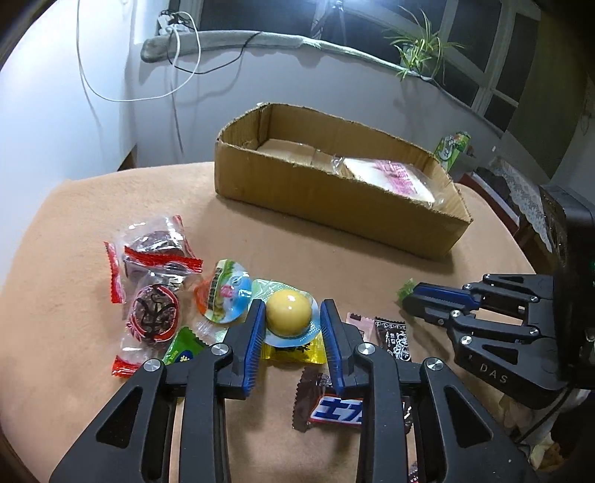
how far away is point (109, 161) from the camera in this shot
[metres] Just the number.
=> 0.381
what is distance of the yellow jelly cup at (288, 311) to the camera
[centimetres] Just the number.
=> 11.4
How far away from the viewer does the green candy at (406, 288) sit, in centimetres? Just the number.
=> 17.9
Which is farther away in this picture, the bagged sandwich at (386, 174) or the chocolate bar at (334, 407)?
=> bagged sandwich
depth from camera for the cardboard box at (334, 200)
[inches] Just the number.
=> 7.4
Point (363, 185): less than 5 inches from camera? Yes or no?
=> no
